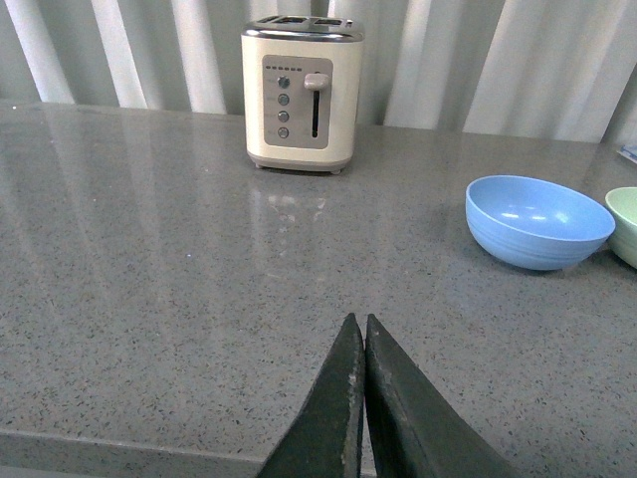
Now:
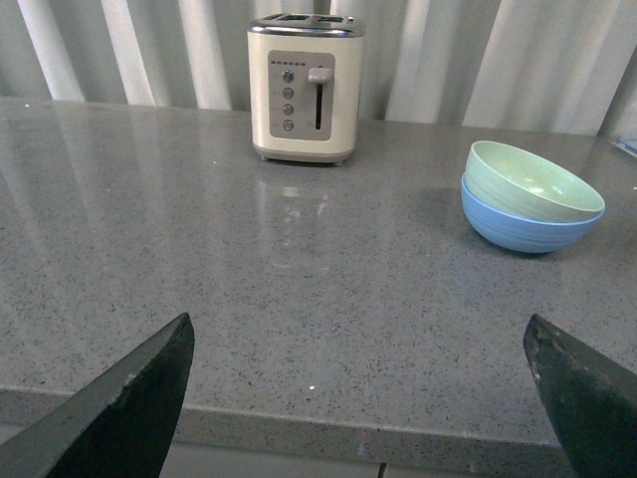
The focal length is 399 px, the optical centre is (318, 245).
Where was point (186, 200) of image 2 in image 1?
[176, 211]
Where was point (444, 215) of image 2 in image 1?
[446, 229]
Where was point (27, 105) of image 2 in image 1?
[14, 107]
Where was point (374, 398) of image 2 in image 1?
hidden
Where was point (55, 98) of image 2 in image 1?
[44, 100]
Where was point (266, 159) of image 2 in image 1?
[260, 167]
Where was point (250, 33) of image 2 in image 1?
[244, 36]
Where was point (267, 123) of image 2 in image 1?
[261, 131]
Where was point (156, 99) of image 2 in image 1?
[149, 101]
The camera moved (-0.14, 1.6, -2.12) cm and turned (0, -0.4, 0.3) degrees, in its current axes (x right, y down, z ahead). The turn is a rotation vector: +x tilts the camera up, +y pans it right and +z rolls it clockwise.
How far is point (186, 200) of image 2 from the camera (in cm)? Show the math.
Same point in image 1: (176, 211)
Lens distortion: small
Without the rotation = (176, 211) rotated by (0, 0.4, -0.3) degrees = (179, 212)
Shift in y = 212 - 200 = 12 px
Pixels from centre = 212 - 245 = -33 px
Depth = (focal length · move down - pixels from centre · move ahead) / shift = (399 · 1.6 - (-33) · (-2.12)) / 12 = (638.4 - 69.96) / 12 = 568.44 / 12 = 47.4 cm
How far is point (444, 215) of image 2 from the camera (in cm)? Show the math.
Same point in image 1: (446, 229)
Lens distortion: small
Without the rotation = (446, 229) rotated by (0, 0.4, -0.3) degrees = (449, 228)
Shift in y = 228 - 215 = 13 px
Pixels from centre = 228 - 245 = -17 px
Depth = (focal length · move down - pixels from centre · move ahead) / shift = (399 · 1.6 - (-17) · (-2.12)) / 13 = (638.4 - 36.04) / 13 = 602.36 / 13 = 46.3 cm
